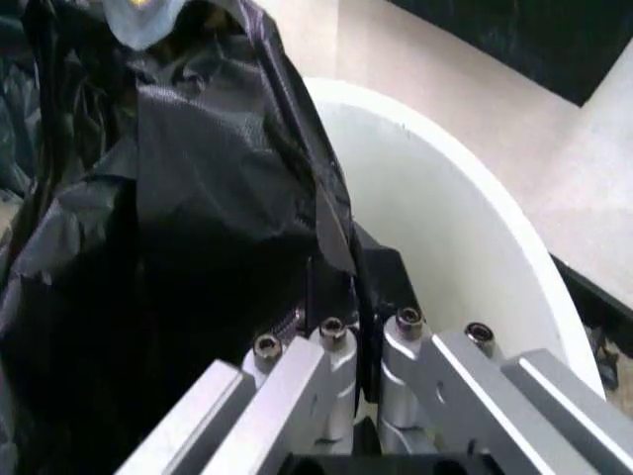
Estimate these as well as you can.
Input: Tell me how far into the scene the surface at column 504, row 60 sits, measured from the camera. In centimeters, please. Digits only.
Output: 31.8
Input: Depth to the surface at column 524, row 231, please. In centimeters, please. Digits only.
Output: 16.8
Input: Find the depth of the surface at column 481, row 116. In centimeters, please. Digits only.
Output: 40.0
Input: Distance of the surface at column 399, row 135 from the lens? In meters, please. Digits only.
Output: 0.204
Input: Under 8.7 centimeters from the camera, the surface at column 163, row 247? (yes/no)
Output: No
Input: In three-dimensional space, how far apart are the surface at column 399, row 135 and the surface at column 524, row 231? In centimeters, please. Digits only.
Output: 8.2
